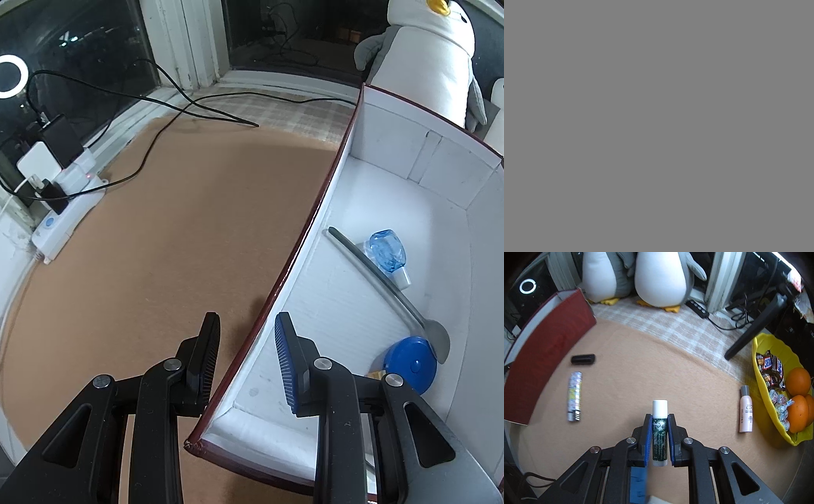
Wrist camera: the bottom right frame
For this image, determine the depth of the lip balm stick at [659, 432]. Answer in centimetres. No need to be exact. 10 cm.
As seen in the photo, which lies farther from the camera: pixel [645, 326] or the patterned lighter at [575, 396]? Pixel [645, 326].
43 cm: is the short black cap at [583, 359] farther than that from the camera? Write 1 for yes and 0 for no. 0
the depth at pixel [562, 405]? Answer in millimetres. 160 mm.
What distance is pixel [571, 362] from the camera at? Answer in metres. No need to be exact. 0.19 m.
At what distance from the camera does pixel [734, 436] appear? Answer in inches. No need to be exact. 6 in.
